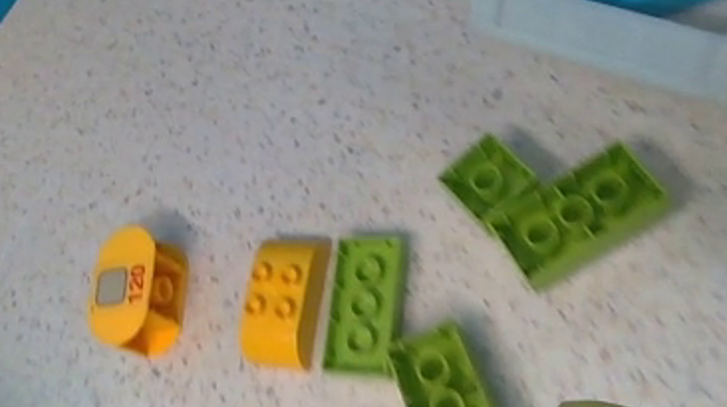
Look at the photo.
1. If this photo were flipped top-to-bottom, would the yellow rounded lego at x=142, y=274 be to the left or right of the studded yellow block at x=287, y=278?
left
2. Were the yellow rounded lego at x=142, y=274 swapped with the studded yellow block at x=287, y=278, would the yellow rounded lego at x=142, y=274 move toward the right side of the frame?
yes
